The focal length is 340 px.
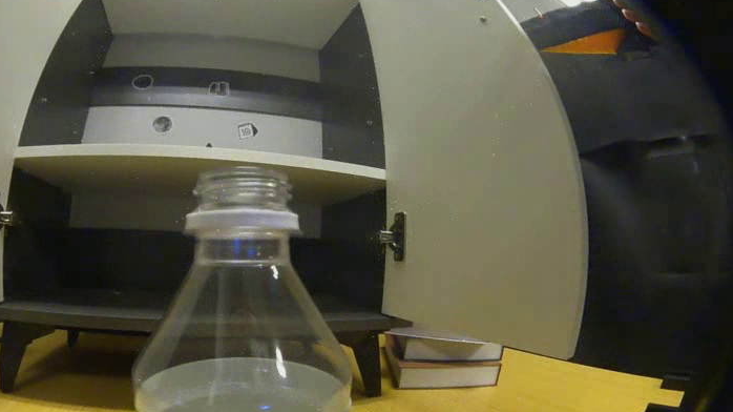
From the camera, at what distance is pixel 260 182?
0.296ft

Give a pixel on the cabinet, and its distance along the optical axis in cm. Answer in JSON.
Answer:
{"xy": [206, 158], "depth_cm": 31.9}

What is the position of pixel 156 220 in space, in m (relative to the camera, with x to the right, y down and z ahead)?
(-0.350, 0.017, 0.487)

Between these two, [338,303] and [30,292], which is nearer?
[30,292]

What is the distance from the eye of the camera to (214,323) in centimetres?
7.2

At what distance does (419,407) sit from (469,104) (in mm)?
399

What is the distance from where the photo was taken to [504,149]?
28.0cm

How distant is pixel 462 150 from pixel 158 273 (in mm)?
510

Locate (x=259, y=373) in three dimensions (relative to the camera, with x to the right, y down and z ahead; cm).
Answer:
(-2.4, 4.6, 6.9)

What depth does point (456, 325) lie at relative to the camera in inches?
11.72

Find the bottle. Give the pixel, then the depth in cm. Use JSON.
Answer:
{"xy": [242, 389], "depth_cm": 6.4}

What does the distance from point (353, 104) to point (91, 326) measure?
20.70 inches

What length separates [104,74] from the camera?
47.8cm

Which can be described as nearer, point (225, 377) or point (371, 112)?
point (225, 377)

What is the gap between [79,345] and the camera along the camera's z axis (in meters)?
0.35

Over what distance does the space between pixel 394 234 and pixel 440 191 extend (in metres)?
0.09

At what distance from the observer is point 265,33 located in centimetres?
63.0

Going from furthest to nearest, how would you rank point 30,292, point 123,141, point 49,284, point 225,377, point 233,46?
point 233,46
point 123,141
point 49,284
point 30,292
point 225,377

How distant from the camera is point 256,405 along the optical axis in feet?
0.21
